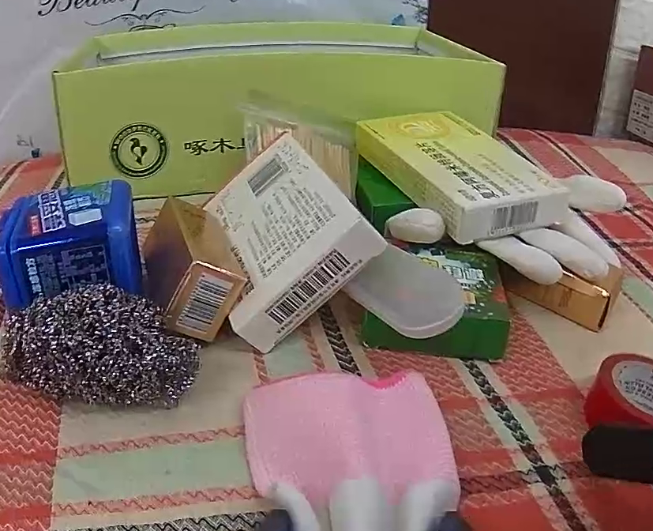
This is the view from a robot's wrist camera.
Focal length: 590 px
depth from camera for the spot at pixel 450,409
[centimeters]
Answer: around 20.7 centimeters
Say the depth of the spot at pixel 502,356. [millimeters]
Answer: around 233 millimeters
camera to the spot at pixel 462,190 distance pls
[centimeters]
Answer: around 27.1 centimeters
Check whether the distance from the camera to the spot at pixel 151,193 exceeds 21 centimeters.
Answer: yes
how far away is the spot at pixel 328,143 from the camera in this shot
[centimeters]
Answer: around 35.0 centimeters
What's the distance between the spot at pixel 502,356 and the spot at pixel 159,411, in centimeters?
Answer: around 13.8 centimeters
